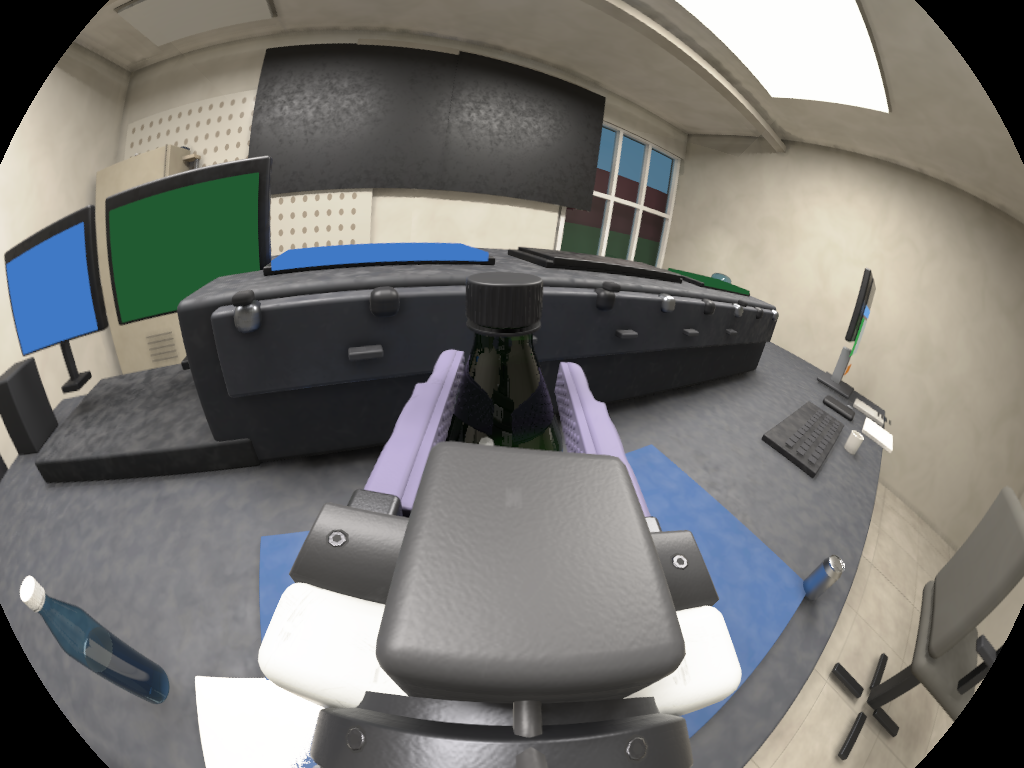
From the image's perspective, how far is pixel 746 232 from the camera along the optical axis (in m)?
2.908

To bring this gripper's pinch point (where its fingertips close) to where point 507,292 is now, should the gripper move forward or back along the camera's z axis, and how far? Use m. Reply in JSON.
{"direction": "back", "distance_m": 0.055}

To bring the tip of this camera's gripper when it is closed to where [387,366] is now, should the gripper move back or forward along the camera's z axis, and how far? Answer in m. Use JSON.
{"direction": "forward", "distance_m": 0.406}

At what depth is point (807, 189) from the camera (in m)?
2.079

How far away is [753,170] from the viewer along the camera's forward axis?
2572mm

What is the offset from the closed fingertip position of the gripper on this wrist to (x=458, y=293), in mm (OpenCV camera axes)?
(-94, -153, 404)

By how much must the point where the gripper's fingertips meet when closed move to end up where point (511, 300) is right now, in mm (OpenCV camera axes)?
(1, -23, -54)

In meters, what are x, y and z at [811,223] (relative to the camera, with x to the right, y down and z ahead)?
(3.058, -1.639, 2.169)

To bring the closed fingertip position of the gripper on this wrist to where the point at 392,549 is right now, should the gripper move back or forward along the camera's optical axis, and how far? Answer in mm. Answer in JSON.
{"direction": "back", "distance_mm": 115}

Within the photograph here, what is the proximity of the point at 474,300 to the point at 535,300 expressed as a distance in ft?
0.073

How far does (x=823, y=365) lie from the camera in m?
2.359

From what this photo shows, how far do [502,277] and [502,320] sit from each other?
0.019 meters

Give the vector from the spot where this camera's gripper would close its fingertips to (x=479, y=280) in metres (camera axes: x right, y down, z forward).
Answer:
(-0.011, -0.031, -0.051)

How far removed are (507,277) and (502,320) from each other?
0.019 meters

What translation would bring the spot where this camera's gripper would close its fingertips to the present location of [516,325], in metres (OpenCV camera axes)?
(0.002, -0.015, -0.049)

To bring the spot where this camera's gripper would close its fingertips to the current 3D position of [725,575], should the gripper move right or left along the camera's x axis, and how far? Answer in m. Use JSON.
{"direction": "right", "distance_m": 0.393}

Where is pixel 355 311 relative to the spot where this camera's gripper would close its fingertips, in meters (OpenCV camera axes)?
(-0.256, -0.113, 0.333)

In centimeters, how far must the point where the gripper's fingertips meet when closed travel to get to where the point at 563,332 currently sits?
57.1

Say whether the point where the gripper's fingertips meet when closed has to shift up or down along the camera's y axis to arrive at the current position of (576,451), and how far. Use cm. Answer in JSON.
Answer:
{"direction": "down", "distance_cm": 3.0}

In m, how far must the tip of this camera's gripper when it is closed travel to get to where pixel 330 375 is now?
0.481
